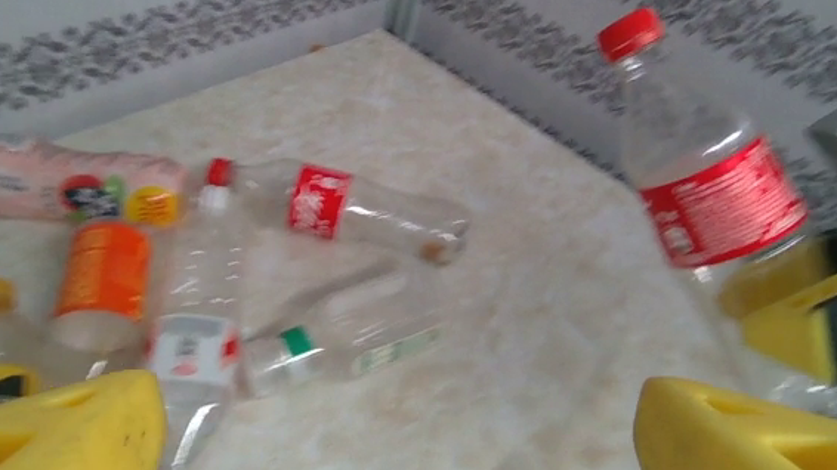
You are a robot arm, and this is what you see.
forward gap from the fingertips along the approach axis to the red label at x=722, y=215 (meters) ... 0.17
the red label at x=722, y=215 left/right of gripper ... right
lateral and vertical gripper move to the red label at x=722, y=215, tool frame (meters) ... right 0.15 and down 0.05
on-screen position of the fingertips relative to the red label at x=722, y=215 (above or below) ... below
